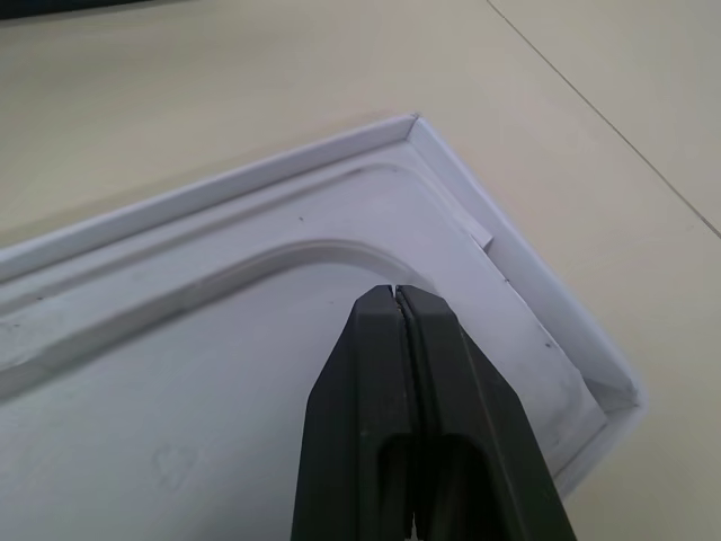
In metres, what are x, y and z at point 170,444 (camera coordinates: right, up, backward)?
(-0.034, -0.033, -0.083)

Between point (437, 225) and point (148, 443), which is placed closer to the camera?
point (148, 443)

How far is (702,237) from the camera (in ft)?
0.530

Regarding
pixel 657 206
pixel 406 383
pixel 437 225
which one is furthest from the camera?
pixel 657 206

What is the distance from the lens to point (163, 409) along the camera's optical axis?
0.085m

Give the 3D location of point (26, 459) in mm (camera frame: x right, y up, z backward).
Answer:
(-58, -34, -78)

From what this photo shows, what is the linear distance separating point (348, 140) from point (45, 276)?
7.8 cm

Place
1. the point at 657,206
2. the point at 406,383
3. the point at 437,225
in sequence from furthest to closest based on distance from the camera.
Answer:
the point at 657,206, the point at 437,225, the point at 406,383

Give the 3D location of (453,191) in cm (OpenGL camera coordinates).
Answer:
(2.9, 2.3, -12.9)

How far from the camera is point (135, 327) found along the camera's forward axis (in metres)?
0.089

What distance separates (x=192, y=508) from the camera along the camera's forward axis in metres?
0.079

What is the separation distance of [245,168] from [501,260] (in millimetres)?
71

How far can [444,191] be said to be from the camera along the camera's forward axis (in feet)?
0.420

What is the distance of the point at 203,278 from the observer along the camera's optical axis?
9.7 cm

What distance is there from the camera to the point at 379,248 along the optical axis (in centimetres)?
11.2

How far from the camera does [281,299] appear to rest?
100 millimetres

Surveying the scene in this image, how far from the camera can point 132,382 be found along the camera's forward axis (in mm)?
85

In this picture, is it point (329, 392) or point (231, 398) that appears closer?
point (329, 392)

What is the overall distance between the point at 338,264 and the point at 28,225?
0.071 m

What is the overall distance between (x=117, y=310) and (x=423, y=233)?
0.074 m

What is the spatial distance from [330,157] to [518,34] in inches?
5.32

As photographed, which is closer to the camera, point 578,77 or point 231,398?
point 231,398

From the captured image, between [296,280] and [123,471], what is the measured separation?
5.0 cm
